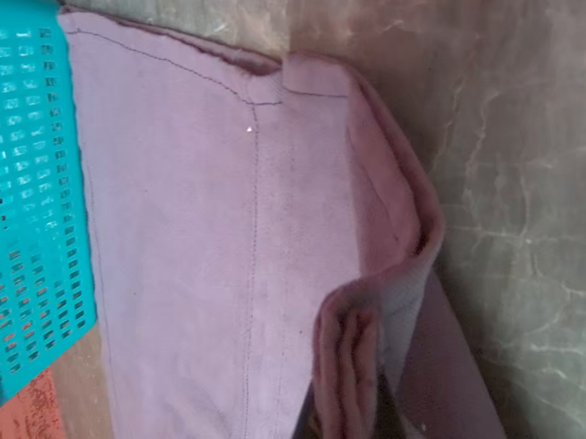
**Quick one: depth of the point at column 225, row 163? Report lengths in cm. Leave out the unit.**
21.2

**Estimate how far from the lens the point at column 66, row 273 is. Report lengths in cm. Leave out the unit.**
37.3

**Which is the more distant of the point at column 125, row 295 and the point at column 497, row 2?**
point at column 125, row 295

**Estimate, in the real 3D scene, the distance from the point at column 66, row 273 to the point at column 225, row 163. Report lengths in cm. Leave out the unit.**
23.4

**Need depth of the point at column 194, row 19 from the camera. Report lengths in cm. Leave out the unit.**
20.5

